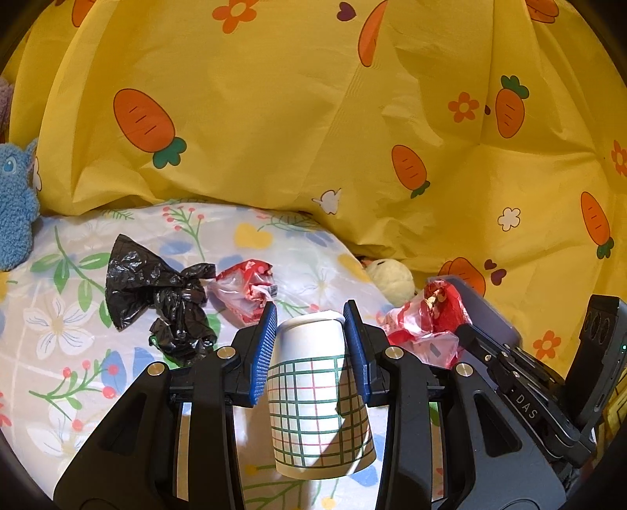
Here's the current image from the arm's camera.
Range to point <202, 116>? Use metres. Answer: 0.300 metres
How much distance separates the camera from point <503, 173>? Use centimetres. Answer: 45.1 centimetres
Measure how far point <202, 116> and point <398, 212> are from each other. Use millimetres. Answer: 510 millimetres
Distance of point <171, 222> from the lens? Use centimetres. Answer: 32.6 centimetres
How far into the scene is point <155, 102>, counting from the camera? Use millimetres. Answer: 258 millimetres
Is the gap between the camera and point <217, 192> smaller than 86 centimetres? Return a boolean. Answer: True
